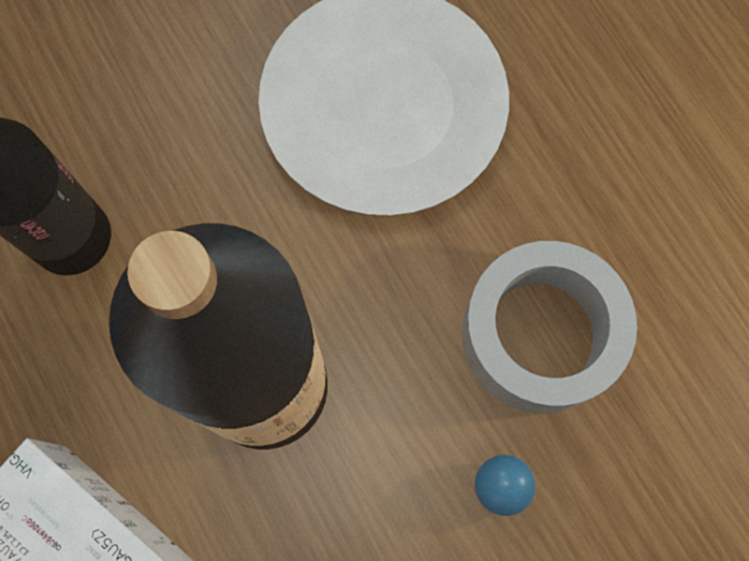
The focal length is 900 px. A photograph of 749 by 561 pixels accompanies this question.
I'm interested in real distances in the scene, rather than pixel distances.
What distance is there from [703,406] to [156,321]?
1.394 feet

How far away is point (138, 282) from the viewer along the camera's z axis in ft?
1.079

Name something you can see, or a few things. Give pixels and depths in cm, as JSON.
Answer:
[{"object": "plate", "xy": [384, 103], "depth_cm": 68.1}, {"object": "ball", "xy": [505, 485], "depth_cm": 57.6}]

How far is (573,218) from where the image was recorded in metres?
0.663

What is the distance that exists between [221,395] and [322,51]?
1.234 ft

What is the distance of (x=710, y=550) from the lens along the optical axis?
1.983 ft

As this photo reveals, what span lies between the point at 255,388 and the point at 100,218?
0.294m

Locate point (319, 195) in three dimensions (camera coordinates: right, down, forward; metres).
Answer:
(-0.040, -0.061, 0.650)

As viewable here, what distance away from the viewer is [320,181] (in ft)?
2.150

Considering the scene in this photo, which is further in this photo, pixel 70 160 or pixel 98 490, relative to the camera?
pixel 70 160

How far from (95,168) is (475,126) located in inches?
11.22

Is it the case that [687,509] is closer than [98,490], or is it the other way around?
[98,490]

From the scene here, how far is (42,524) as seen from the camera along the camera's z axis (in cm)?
53.5

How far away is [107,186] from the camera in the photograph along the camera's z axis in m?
0.668

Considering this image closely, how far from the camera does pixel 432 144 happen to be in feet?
2.208

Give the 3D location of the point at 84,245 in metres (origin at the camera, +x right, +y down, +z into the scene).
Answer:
(-0.199, -0.024, 0.617)

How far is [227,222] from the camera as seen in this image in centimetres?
66.1

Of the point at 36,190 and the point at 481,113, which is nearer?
the point at 36,190
